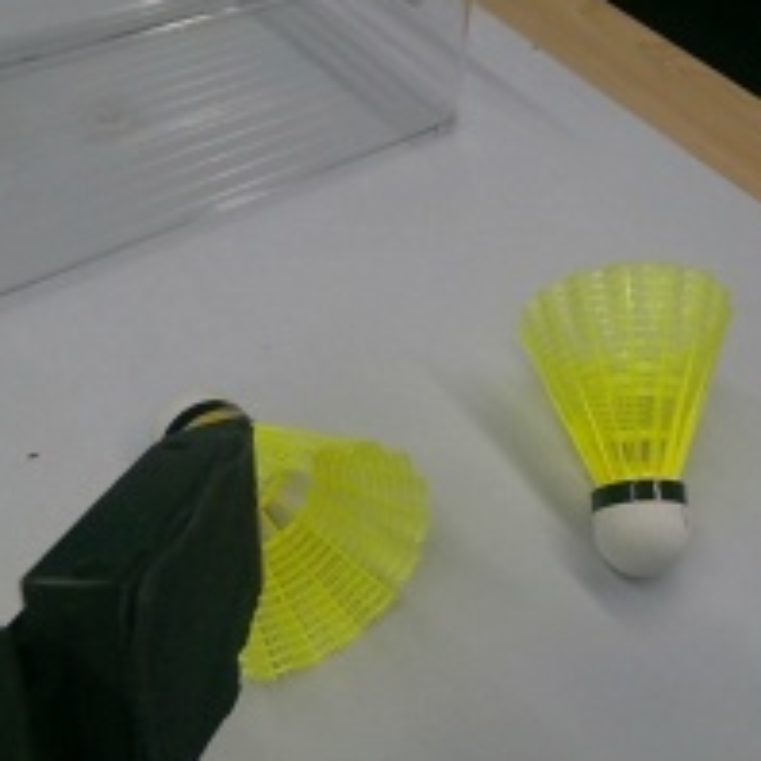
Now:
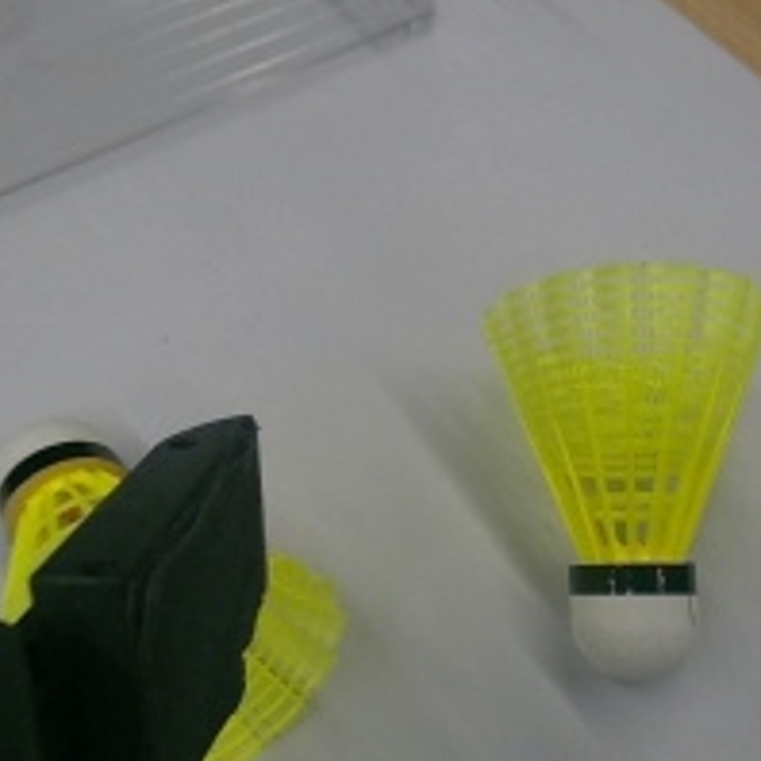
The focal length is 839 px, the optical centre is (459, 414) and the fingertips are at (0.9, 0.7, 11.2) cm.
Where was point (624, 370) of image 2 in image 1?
[627, 340]
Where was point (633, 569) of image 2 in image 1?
[637, 483]
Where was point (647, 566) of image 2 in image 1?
[648, 481]
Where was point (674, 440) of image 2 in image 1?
[665, 389]
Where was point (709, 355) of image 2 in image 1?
[687, 329]
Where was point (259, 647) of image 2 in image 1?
[354, 553]
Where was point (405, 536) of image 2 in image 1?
[461, 484]
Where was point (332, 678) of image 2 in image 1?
[416, 574]
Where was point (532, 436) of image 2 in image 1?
[558, 401]
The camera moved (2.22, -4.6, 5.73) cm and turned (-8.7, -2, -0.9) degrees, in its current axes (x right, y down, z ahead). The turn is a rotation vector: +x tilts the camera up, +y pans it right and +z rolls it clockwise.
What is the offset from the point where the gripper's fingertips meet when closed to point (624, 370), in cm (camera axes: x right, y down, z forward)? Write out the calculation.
Same point in image 1: (627, 340)
Lens distortion: small
Without the rotation = (627, 340) rotated by (8.7, 2, 0.9) degrees = (665, 211)
Shift in y = 211 - 370 = -159 px
Pixels from centre = 211 - 414 = -203 px
Depth = (focal length × move down - pixels from centre × move ahead) / shift = (839 × (-4.6) - (-203) × 5.73) / (-159) = (-3859.4 - (-1163.19)) / (-159) = -2696.21 / (-159) = 17.0 cm
Right of the camera = (x - centre x) × depth / focal length = (624 - 459) × 17.0 / 839 = 3.3 cm
Down from the camera = (y - centre y) × depth / focal length = (370 - 414) × 17.0 / 839 = -0.9 cm
From the fingertips = (right, down, depth) - fingertips = (3.3, -0.9, 17.0) - (0.9, 0.7, 11.2) = (2.4, -1.6, 5.8) cm
If I closed now, would that point be between the fingertips? no
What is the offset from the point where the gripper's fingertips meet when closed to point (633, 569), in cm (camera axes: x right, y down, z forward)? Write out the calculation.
Same point in image 1: (637, 483)
Lens distortion: small
Without the rotation = (637, 483) rotated by (8.7, 2, 0.9) degrees = (668, 358)
Shift in y = 358 - 569 = -211 px
Pixels from centre = 358 - 414 = -56 px
Depth = (focal length × move down - pixels from centre × move ahead) / shift = (839 × (-4.6) - (-56) × 5.73) / (-211) = (-3859.4 - (-320.88)) / (-211) = -3538.52 / (-211) = 16.8 cm
Right of the camera = (x - centre x) × depth / focal length = (633 - 459) × 16.8 / 839 = 3.5 cm
Down from the camera = (y - centre y) × depth / focal length = (569 - 414) × 16.8 / 839 = 3.1 cm
From the fingertips = (right, down, depth) - fingertips = (3.5, 3.1, 16.8) - (0.9, 0.7, 11.2) = (2.6, 2.4, 5.6) cm
If I closed now, would that point be between the fingertips? no
